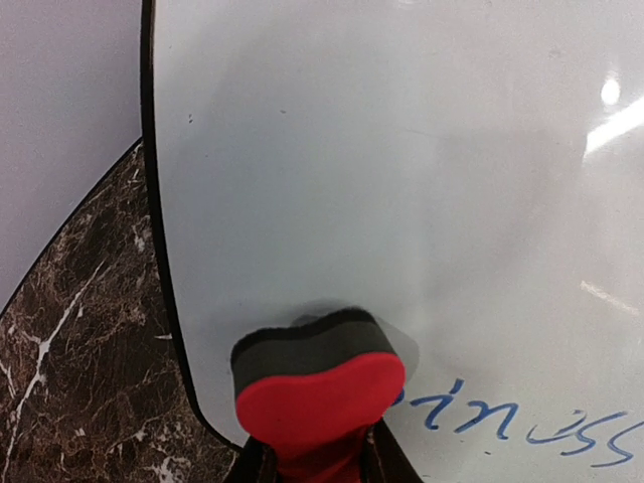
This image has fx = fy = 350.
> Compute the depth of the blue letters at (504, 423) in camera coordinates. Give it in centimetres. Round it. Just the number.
8
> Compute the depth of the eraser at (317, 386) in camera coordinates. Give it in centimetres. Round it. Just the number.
7
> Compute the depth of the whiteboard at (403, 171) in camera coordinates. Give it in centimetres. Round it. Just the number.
7
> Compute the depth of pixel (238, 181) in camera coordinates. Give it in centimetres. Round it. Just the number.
9
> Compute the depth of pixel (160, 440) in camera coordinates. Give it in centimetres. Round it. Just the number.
18
